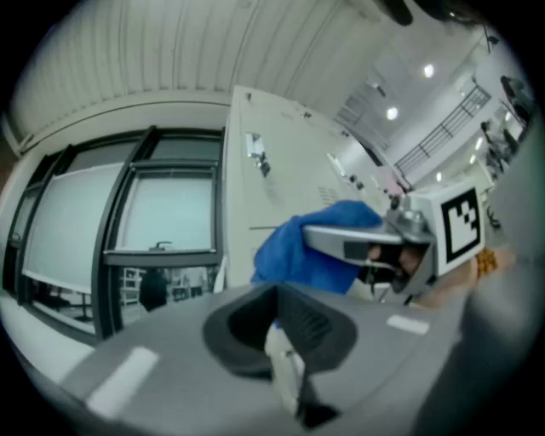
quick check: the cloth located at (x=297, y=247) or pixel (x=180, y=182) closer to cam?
the cloth located at (x=297, y=247)
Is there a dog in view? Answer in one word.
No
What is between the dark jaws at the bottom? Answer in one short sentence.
A small, pale object is between the dark jaws.
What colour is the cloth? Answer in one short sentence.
The cloth is blue.
